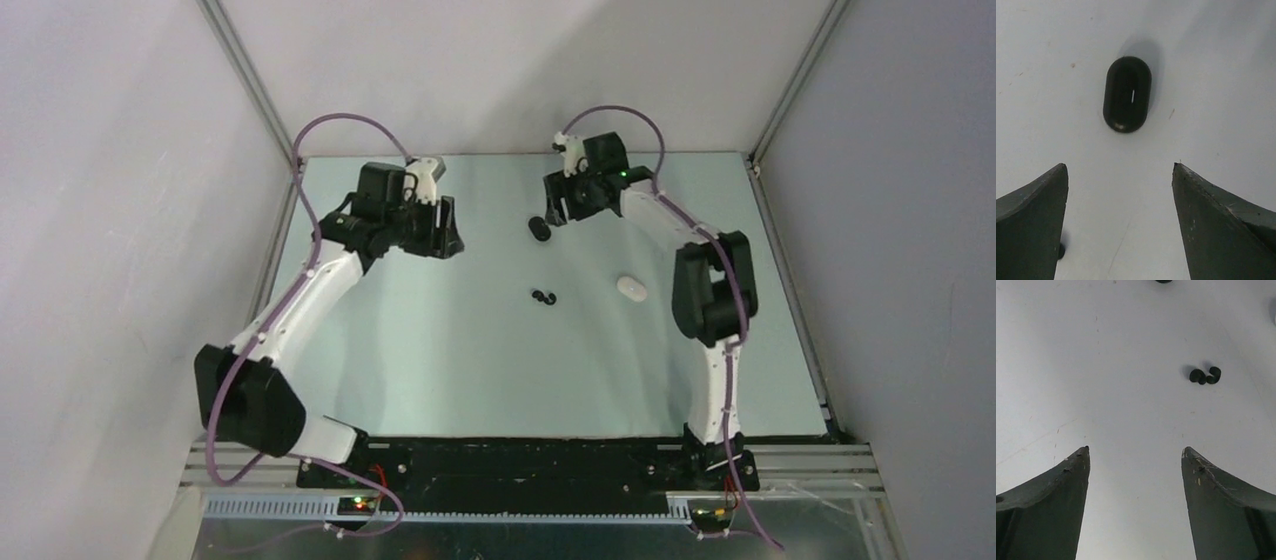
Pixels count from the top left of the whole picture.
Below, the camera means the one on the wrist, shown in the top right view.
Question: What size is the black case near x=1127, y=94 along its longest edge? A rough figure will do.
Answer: 6 centimeters

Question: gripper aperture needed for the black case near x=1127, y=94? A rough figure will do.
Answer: 4 centimeters

